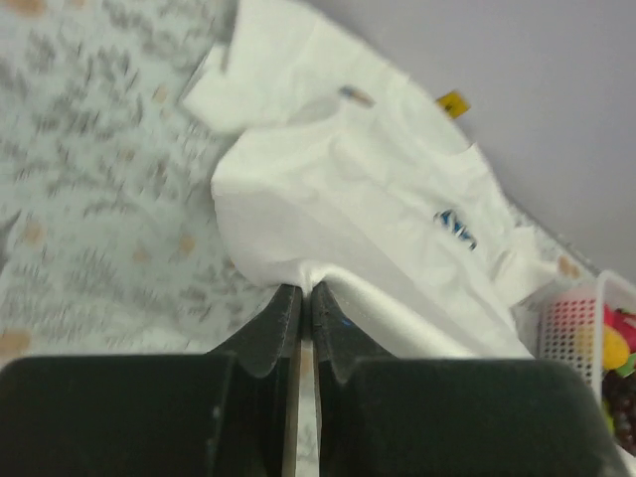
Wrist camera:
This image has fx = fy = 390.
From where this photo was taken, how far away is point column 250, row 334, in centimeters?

Approx. 9.1 centimeters

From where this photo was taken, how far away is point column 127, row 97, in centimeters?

Approx. 34.5 centimeters

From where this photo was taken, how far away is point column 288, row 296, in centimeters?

Approx. 12.3 centimeters

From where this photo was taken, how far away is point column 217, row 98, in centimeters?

Approx. 38.3 centimeters

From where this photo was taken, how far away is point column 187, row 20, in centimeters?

Approx. 38.5 centimeters

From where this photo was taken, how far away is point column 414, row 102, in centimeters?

Approx. 52.0 centimeters

